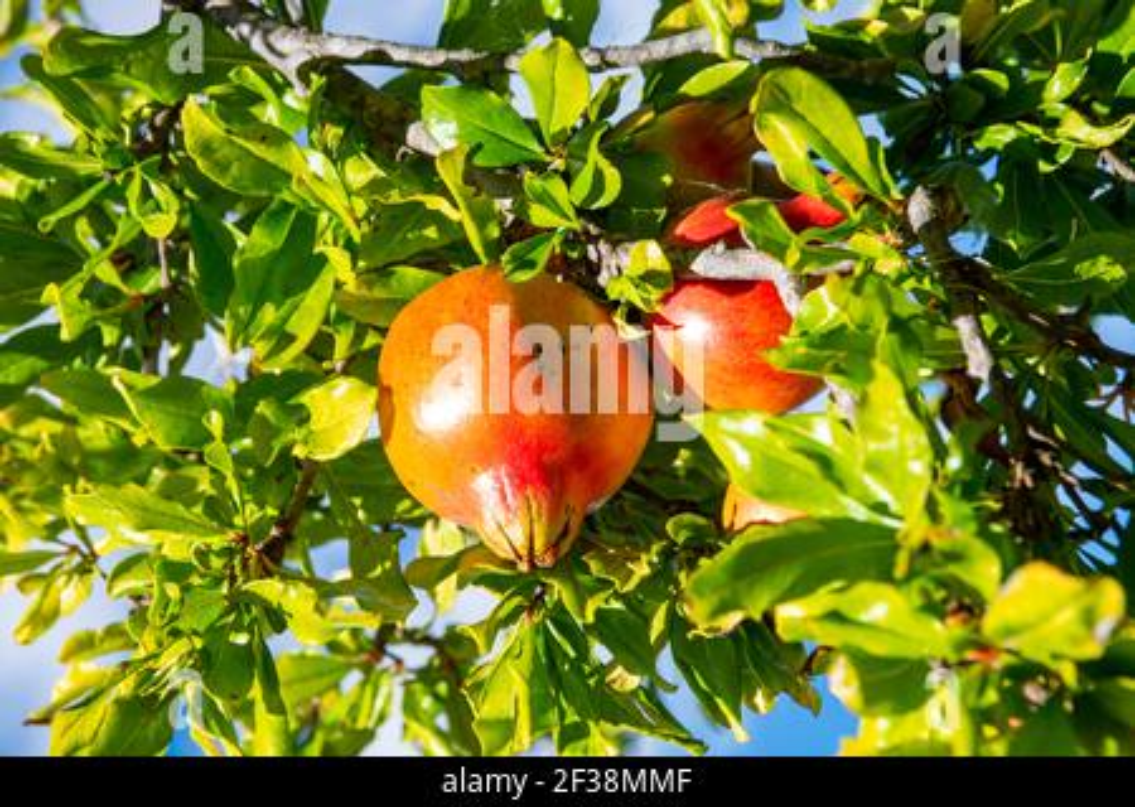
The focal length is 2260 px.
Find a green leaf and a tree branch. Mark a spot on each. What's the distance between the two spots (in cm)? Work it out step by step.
Green leaf: at (788, 568), depth ≈ 58.0 cm
Tree branch: at (987, 369), depth ≈ 62.1 cm
Gap in the image plane ≈ 7.8 cm
Depth gap = 62.1 − 58.0 = 4.1 cm
Straight-line distance = √(gap in the image plane² + depth gap²) = √(7.8² + 4.1²) = 8.8 cm
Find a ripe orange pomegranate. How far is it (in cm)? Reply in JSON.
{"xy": [510, 435], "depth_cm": 69.5}
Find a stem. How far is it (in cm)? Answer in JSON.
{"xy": [291, 515], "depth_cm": 80.2}
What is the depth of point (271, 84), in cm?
80.1
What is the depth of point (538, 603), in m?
0.792
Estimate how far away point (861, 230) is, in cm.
68.8
